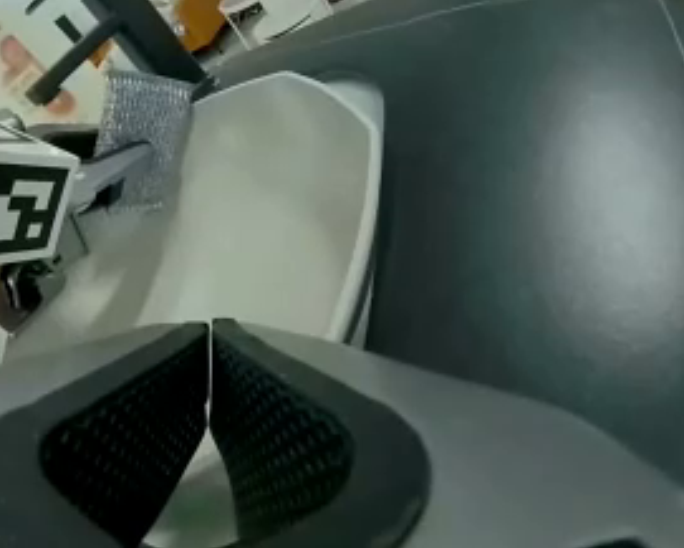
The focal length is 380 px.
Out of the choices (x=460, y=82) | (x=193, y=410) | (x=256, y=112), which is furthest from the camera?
(x=256, y=112)

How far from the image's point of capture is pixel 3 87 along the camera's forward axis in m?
0.256

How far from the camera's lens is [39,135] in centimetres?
21.0

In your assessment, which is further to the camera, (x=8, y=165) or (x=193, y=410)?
(x=8, y=165)

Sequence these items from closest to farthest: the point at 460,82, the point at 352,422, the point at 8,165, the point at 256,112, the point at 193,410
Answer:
1. the point at 352,422
2. the point at 193,410
3. the point at 8,165
4. the point at 460,82
5. the point at 256,112

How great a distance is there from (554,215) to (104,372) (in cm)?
15.4

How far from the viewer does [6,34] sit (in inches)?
8.48

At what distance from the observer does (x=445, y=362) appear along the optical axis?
14.0 cm

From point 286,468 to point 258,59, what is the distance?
353 millimetres

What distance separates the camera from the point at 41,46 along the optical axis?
0.244 meters

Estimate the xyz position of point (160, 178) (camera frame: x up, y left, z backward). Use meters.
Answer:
(0.080, 0.161, -0.311)

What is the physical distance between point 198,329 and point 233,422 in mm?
27

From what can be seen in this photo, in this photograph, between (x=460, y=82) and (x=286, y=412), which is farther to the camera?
(x=460, y=82)

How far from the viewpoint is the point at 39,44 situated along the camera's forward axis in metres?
0.241

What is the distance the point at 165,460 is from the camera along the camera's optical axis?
0.092 m

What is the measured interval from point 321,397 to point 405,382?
1.8 cm

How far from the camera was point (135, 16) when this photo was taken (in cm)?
25.7

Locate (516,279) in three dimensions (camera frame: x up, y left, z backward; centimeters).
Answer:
(-0.4, -6.2, -14.4)

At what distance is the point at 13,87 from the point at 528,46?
0.451m

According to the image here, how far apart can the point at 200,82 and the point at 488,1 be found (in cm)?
27.6

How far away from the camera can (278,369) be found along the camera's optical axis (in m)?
0.086

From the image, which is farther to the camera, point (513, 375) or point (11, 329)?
point (11, 329)

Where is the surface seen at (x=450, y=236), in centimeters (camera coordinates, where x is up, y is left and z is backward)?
(1.4, -4.4, -16.2)
